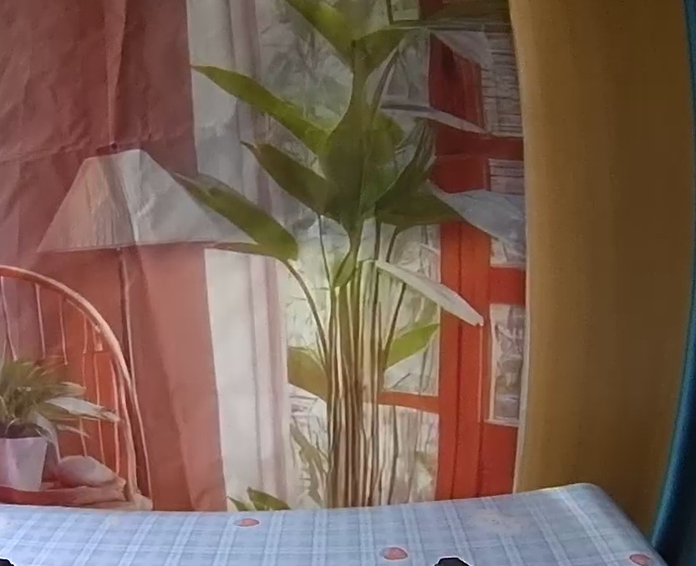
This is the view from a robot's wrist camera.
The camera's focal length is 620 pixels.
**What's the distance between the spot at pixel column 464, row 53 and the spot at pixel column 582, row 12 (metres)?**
0.189 m

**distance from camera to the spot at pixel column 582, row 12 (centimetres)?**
73.7 cm

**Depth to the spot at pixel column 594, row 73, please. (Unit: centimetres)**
74.9 cm

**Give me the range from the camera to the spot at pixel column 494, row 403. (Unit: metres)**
0.780 m

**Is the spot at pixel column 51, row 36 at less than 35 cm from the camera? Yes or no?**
no

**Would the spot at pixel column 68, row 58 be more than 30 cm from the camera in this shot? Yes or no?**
yes

